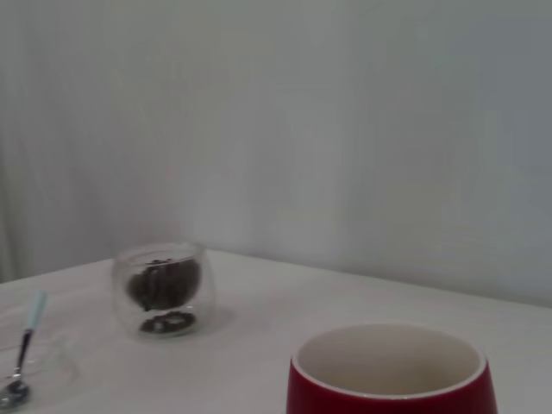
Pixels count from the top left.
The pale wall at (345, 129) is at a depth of 60.9 cm.
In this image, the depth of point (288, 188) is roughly 68.1 cm.
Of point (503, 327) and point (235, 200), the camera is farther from point (235, 200).
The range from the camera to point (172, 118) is 82.1 cm.
